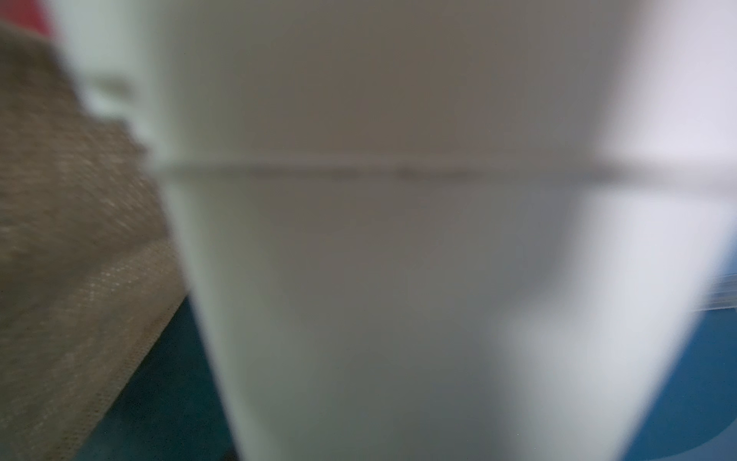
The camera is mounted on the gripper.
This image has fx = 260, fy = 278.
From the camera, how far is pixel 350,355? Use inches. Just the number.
3.0
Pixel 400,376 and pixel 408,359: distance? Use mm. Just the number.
7
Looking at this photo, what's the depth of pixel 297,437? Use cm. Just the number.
11.6
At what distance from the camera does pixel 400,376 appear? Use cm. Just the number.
8.0
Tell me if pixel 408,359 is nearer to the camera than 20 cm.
Yes
